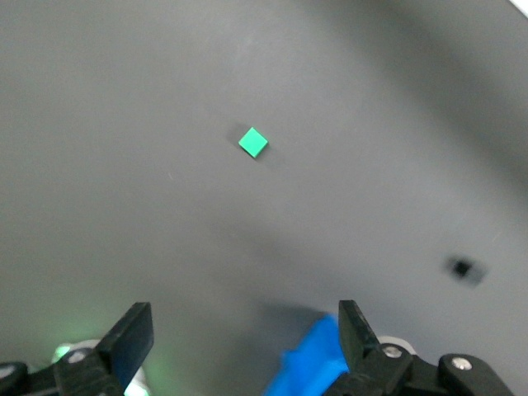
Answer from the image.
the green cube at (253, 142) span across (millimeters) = 39
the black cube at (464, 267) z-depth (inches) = 24.3
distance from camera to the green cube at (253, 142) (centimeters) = 55.8
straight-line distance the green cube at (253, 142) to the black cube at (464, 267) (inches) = 18.7
